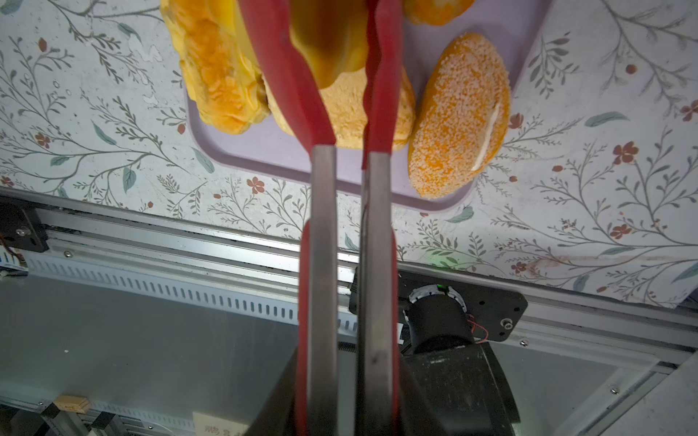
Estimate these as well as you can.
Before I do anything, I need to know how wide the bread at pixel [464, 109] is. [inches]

~2.4 inches

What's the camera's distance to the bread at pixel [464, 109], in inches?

~6.3 inches

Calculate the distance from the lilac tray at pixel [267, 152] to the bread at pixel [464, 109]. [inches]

~6.8 inches

